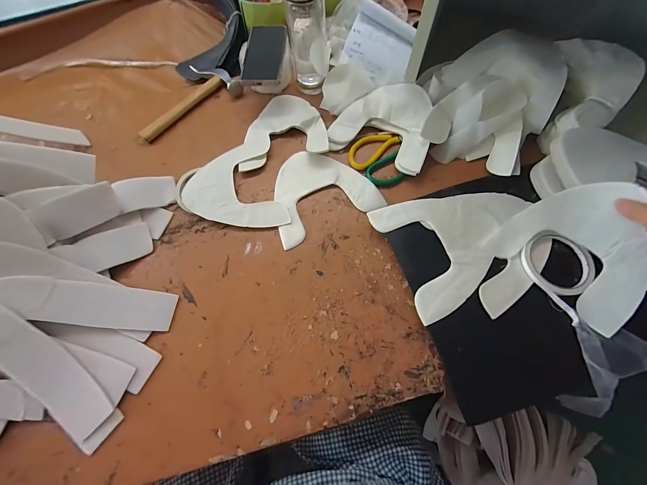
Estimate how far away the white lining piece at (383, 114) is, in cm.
50.9
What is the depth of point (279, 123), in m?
0.509
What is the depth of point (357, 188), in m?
0.478
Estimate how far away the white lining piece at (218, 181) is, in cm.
48.2
